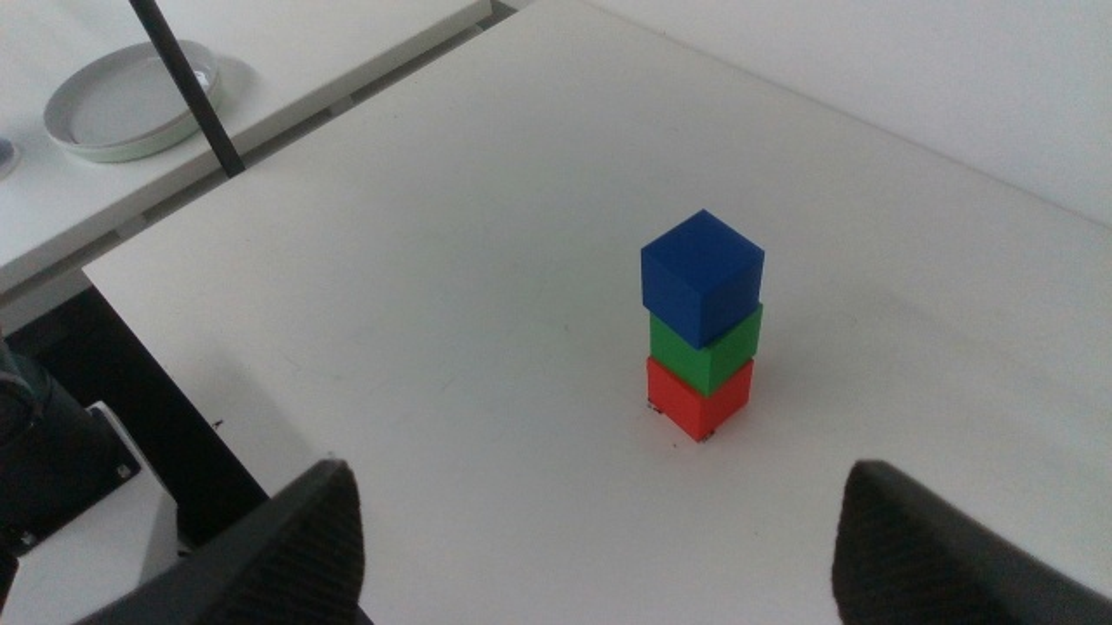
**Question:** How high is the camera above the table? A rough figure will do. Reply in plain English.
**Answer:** The camera is at 48 cm.

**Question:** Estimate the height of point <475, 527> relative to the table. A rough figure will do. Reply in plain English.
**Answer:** It's 0 cm up.

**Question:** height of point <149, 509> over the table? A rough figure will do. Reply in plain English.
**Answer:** Its height is 4 cm.

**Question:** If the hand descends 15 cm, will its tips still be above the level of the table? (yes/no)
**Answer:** yes

